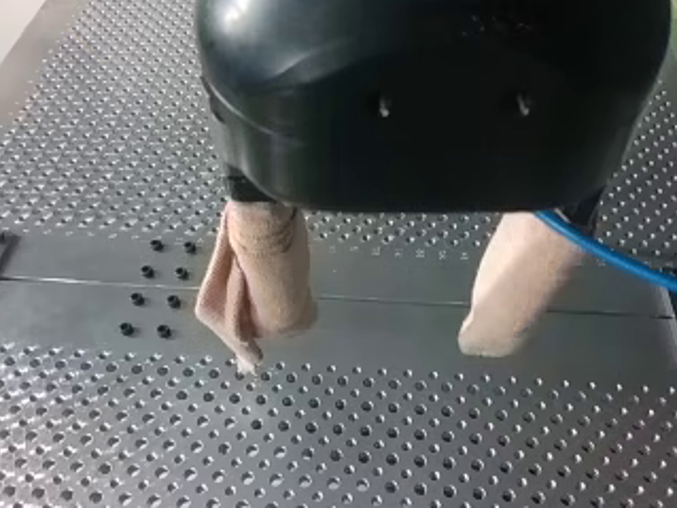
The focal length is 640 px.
Prompt: What's the distance from my viewpoint to the surface at <132, 147>?
Response: 67.5 cm

Prompt: When you look at this picture and think about how far things are from the camera, which would you say is nearer, the surface at <94, 47> or the surface at <39, 162>?
Response: the surface at <39, 162>

Prompt: Which of these two is further from the camera: the surface at <257, 445>, the surface at <641, 154>?
Response: the surface at <641, 154>

Prompt: is the surface at <612, 373> further away than 20 cm from cam
Response: yes

Prompt: So is the surface at <482, 434> further from the camera than 20 cm, would you say?
Response: yes

